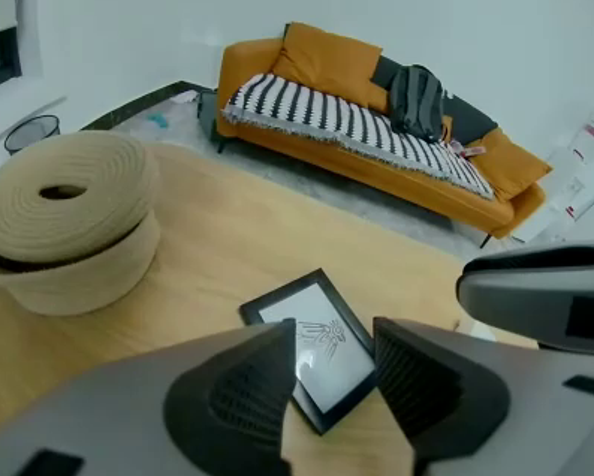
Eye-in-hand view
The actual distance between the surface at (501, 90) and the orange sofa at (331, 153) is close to 122.9 cm.
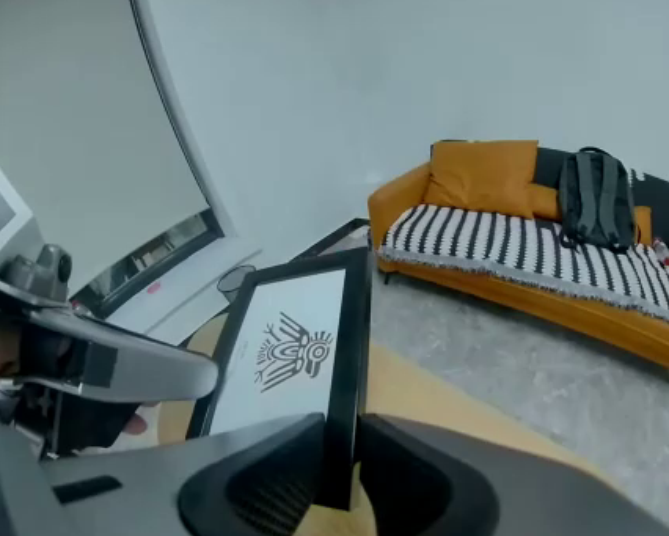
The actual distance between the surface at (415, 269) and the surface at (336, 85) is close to 133.9 cm.
